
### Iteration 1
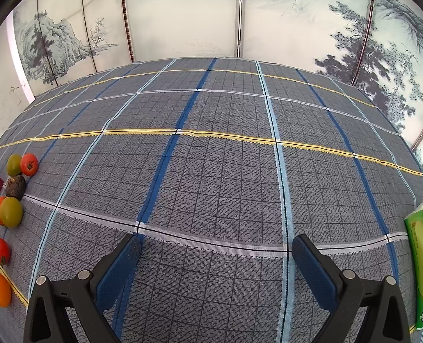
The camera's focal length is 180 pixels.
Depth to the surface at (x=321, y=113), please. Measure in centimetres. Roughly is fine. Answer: It's roughly 22 cm from the lens.

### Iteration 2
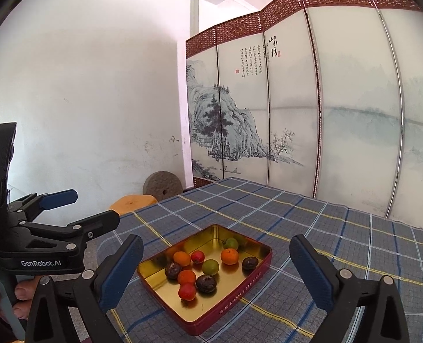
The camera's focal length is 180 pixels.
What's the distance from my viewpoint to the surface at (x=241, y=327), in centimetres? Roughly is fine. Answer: 20 cm from the camera.
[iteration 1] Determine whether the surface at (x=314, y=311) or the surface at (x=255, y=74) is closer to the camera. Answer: The surface at (x=314, y=311) is closer.
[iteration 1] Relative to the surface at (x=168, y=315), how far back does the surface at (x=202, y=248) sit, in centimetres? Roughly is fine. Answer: Just about 3 cm.
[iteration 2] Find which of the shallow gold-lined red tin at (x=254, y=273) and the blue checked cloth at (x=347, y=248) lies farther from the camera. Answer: The blue checked cloth is the more distant one.
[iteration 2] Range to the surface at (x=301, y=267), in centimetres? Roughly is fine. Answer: Estimated at 8 cm.
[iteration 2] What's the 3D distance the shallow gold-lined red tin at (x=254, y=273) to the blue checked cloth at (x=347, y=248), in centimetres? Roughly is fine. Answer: Straight line: 29 cm.
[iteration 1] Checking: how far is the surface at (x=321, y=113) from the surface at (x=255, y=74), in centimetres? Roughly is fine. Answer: Best guess: 15 cm.
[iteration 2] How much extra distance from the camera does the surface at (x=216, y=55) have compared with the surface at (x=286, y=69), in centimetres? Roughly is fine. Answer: Roughly 47 cm.
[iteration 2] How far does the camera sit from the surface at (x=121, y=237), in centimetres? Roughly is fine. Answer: 46 cm.
